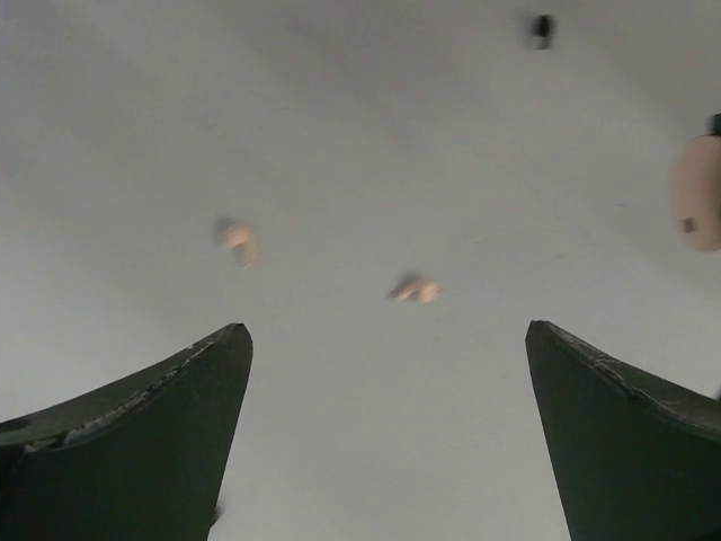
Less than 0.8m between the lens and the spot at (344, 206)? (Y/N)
Y.
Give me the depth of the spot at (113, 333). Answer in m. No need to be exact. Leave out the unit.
0.35
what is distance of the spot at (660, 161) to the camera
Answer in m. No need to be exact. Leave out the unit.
0.41
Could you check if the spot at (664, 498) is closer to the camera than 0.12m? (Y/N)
Y.
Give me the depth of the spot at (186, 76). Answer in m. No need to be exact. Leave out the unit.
0.37
